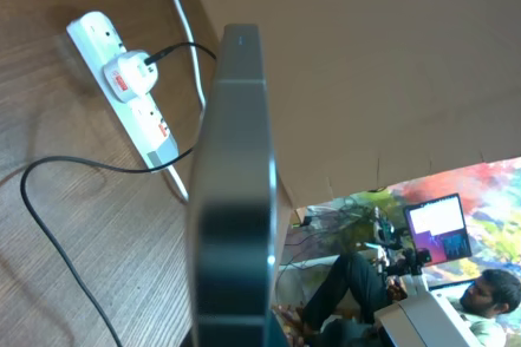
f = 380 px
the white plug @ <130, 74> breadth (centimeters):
5.6
